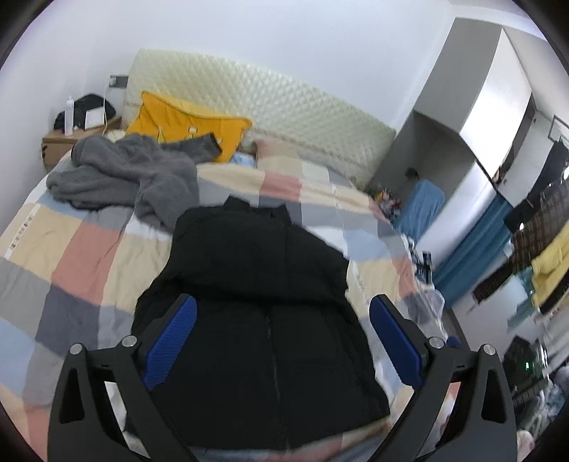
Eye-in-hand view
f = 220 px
Of the point at column 348, row 354 and the point at column 157, row 175, which sits deeper in the scene? Reply in plain English. -> In this photo, of the point at column 348, row 354 and the point at column 157, row 175, the more distant one is the point at column 157, row 175.
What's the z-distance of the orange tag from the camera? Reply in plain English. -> This image doesn't seem to have an orange tag in it.
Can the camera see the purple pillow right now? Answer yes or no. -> No.
What's the straight distance from the point at column 157, row 123 over to the grey fleece garment at column 124, row 174? Reply in plain English. -> The segment joining the point at column 157, row 123 and the grey fleece garment at column 124, row 174 has a length of 491 mm.
From where this photo was taken, how far away is the point at column 338, row 296? Reply in plain English. -> Judging by eye, the point at column 338, row 296 is 551 mm from the camera.
